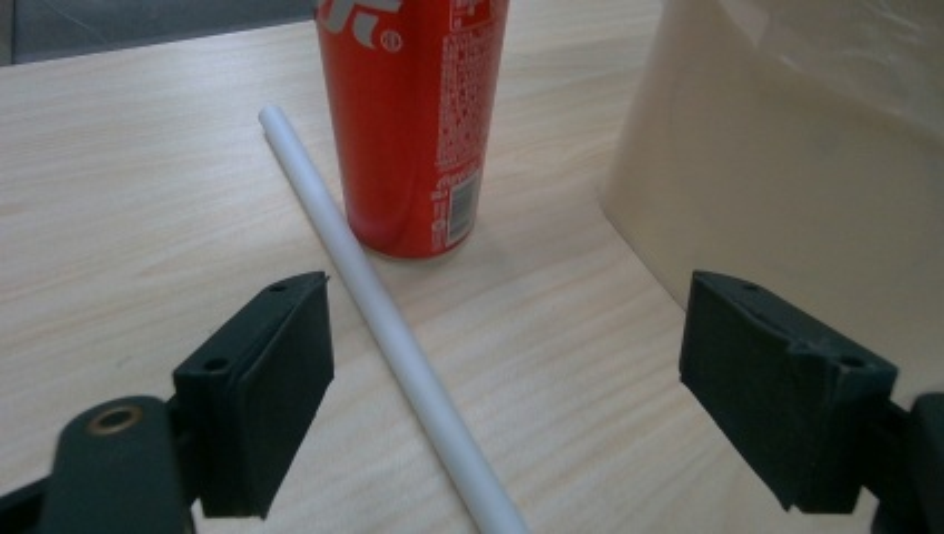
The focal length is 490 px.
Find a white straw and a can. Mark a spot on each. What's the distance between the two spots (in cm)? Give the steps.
White straw: at (493, 510), depth ≈ 14.8 cm
Can: at (410, 50), depth ≈ 13.5 cm
Difference across the image ≈ 13.8 cm
Depth difference = 14.8 − 13.5 = 1.3 cm
Total distance = √(difference across the image² + depth difference²) = √(13.8² + 1.3²) = 13.9 cm
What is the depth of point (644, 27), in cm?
34.9
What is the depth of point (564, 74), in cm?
30.1
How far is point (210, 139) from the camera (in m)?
0.236
